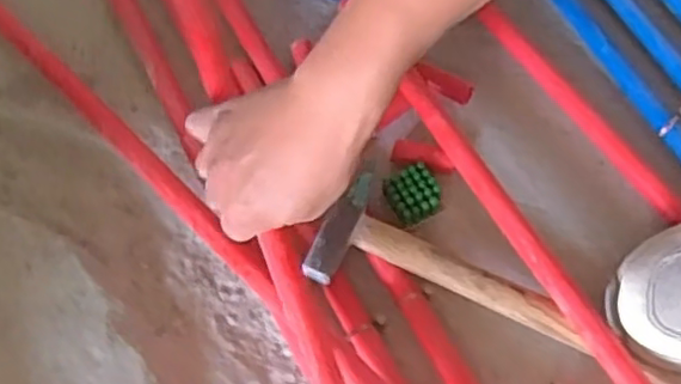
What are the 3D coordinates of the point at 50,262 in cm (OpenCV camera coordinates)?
(-22.4, 5.5, 60.4)

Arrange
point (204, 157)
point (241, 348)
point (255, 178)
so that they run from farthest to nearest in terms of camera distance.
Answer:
point (241, 348), point (204, 157), point (255, 178)

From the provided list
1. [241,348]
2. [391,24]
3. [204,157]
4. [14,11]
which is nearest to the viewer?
[391,24]

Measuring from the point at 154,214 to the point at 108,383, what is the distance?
0.479 feet

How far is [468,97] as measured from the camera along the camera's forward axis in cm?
62.4

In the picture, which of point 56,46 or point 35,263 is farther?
point 56,46

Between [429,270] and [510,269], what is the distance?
74 mm

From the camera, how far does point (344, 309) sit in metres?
0.543

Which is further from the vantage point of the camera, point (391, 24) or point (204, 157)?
point (204, 157)

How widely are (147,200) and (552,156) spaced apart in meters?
0.343

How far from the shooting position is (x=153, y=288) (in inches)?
24.05

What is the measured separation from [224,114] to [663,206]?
1.140 feet

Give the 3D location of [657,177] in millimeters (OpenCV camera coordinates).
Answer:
(258, -12, 578)

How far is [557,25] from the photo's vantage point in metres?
0.642

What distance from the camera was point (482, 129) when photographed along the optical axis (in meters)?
0.622

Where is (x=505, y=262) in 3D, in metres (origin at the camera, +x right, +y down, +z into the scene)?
(0.131, 0.055, 0.571)

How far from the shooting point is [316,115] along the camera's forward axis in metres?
0.444

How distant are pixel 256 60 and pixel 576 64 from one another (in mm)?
280

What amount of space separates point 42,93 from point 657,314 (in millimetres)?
547

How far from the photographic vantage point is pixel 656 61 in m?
0.622

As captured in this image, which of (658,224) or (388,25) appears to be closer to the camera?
(388,25)

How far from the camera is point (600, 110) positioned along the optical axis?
616 millimetres

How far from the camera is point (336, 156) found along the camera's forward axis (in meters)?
0.456
